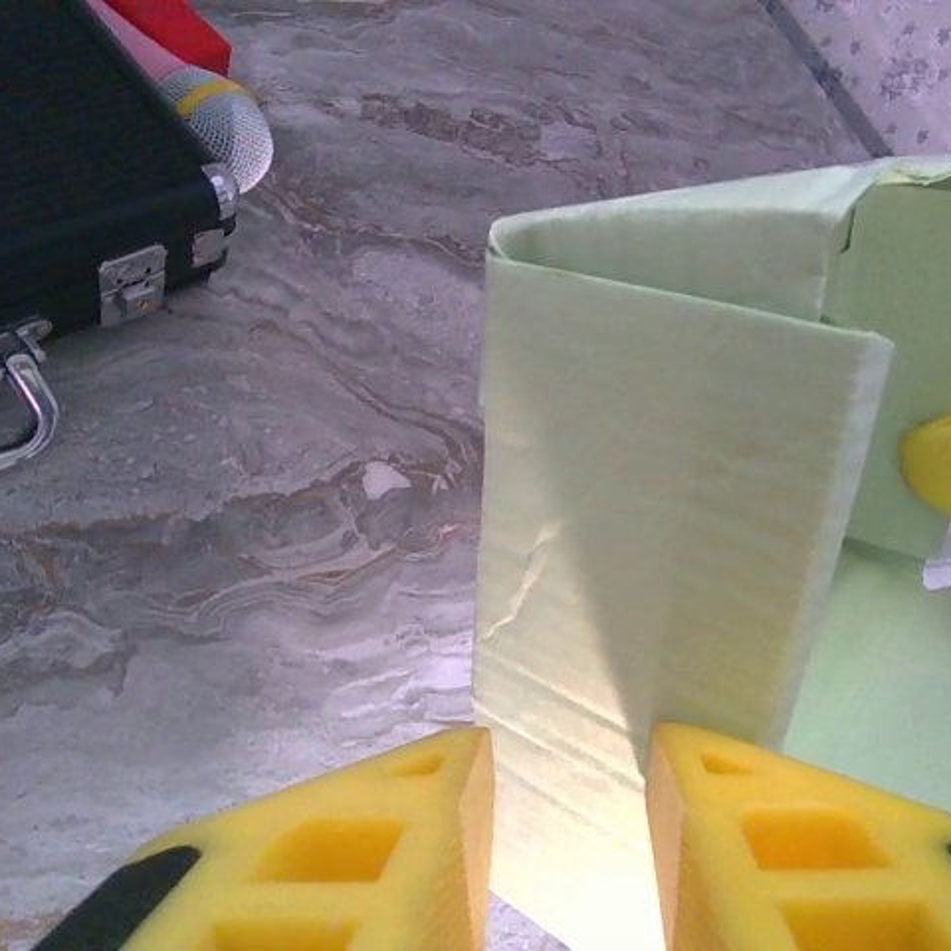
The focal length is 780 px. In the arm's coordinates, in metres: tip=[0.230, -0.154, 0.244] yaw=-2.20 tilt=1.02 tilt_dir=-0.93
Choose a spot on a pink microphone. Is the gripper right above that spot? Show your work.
Pink microphone: at (220, 109)
Going straight down, the gripper lands at: (555, 773)
Error right in the image ≈ -0.084 m
Error up in the image ≈ 0.291 m
Image right, in the arm's axes = (cos(yaw), sin(yaw)) = (cos(-2.20), sin(-2.20)) = (-0.589, -0.808)
Image up, in the arm's axes = (-sin(yaw), cos(yaw)) = (0.808, -0.589)
Move = error right × image right + error up × image up = -0.084 × (-0.589, -0.808) + 0.291 × (0.808, -0.589) = (0.285, -0.104) m
New position = tip + move = (0.230, -0.154) + (0.285, -0.104) = (0.515, -0.258) m
Length of the move = √(0.285² + (-0.104)²) = 0.303 m
Lined up (within 0.02 m)? 0.303 ≥ 0.02, so no
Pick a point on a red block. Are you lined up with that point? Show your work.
Red block: at (189, 38)
Going straight down, the gripper lands at: (555, 773)
Error right in the image ≈ -0.111 m
Error up in the image ≈ 0.352 m
Image right, in the arm's axes = (cos(yaw), sin(yaw)) = (cos(-2.20), sin(-2.20)) = (-0.589, -0.808)
Image up, in the arm's axes = (-sin(yaw), cos(yaw)) = (0.808, -0.589)
Move = error right × image right + error up × image up = -0.111 × (-0.589, -0.808) + 0.352 × (0.808, -0.589) = (0.350, -0.118) m
New position = tip + move = (0.230, -0.154) + (0.350, -0.118) = (0.580, -0.272) m
Length of the move = √(0.350² + (-0.118)²) = 0.369 m
Lined up (within 0.02 m)? 0.369 ≥ 0.02, so no
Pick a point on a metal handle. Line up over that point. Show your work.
Metal handle: at (22, 371)
Going straight down, the gripper lands at: (555, 773)
Error right in the image ≈ -0.123 m
Error up in the image ≈ 0.153 m
Image right, in the arm's axes = (cos(yaw), sin(yaw)) = (cos(-2.20), sin(-2.20)) = (-0.589, -0.808)
Image up, in the arm's axes = (-sin(yaw), cos(yaw)) = (0.808, -0.589)
Move = error right × image right + error up × image up = -0.123 × (-0.589, -0.808) + 0.153 × (0.808, -0.589) = (0.196, 0.009) m
New position = tip + move = (0.230, -0.154) + (0.196, 0.009) = (0.426, -0.145) m
Length of the move = √(0.196² + 0.009²) = 0.196 m
Already lined up (within 0.02 m)? 0.196 ≥ 0.02, so no
